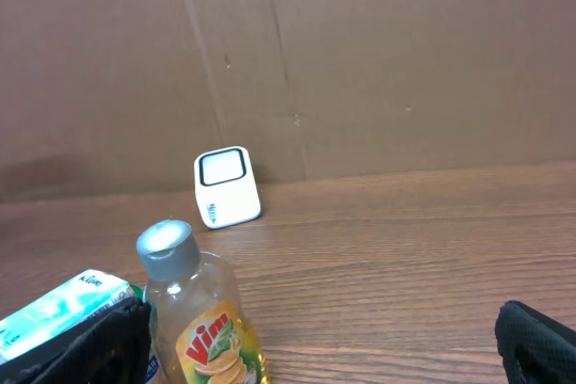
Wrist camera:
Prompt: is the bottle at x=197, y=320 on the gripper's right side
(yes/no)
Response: no

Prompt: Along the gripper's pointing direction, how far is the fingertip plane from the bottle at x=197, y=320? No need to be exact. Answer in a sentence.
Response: To be level with the bottle at x=197, y=320, the gripper must still advance 0.08 metres.

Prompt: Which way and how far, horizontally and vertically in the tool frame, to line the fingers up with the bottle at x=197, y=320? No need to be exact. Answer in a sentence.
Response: In the gripper's own frame, pointing the fingers straight at the bottle at x=197, y=320 calls for a shift of 0.08 metres left and 0.09 metres down.

